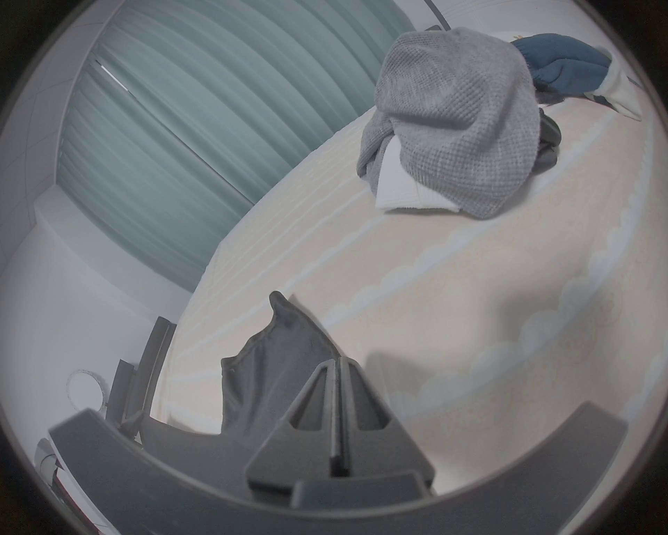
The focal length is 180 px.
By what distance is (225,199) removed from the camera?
129.5cm

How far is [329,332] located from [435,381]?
83 millimetres

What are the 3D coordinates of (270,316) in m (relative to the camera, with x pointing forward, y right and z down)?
(0.210, -0.078, 0.059)

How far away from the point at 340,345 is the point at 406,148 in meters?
0.149

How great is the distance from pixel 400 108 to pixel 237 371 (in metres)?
0.314

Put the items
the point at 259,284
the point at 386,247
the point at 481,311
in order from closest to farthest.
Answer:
the point at 481,311
the point at 386,247
the point at 259,284

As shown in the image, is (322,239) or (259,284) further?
(259,284)

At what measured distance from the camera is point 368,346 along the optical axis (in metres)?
0.113

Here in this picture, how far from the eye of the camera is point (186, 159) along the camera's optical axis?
39.76 inches

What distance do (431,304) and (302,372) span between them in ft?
0.345

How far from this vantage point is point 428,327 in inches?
3.74

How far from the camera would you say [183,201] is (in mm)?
1240

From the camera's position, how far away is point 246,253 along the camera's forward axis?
0.476 meters

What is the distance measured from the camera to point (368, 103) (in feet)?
3.016

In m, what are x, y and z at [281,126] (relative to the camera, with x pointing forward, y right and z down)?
(0.985, -0.350, -0.936)

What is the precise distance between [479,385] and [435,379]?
23 millimetres

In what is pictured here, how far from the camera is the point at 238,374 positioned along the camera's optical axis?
0.174 metres

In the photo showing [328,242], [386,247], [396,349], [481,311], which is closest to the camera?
[481,311]

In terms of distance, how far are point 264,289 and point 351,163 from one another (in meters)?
0.305

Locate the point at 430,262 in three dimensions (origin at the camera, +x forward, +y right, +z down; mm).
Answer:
(117, 67, -4)

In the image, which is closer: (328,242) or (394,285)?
(394,285)

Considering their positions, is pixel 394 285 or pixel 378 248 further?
pixel 378 248

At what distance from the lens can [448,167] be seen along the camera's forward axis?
0.287ft
